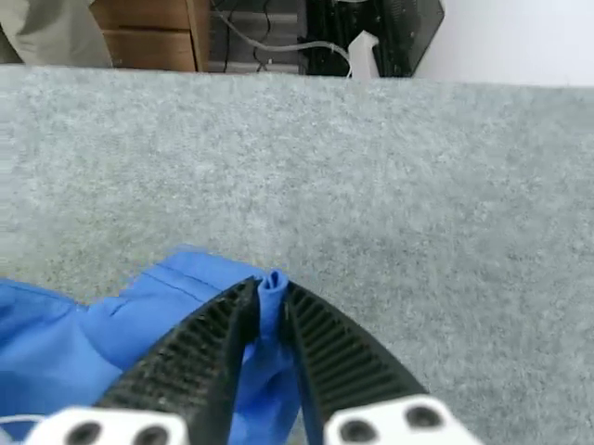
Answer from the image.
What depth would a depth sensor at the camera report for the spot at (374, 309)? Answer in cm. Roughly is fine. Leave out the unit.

33

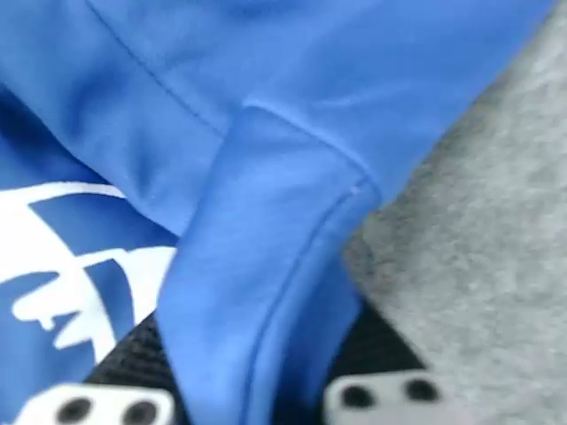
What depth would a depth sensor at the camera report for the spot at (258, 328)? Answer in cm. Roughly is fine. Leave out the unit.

8

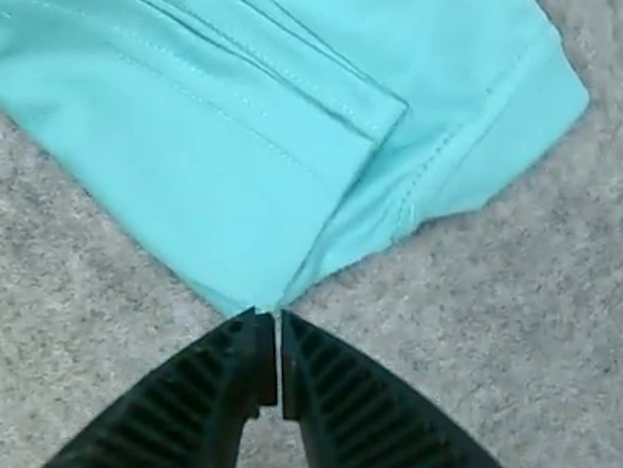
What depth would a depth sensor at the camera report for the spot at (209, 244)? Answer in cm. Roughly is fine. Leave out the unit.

23

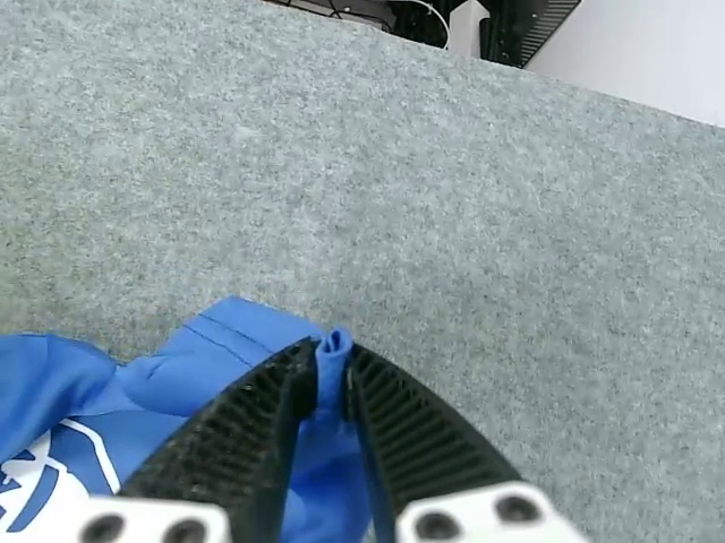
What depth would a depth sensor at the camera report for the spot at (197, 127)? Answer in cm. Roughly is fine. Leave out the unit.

32

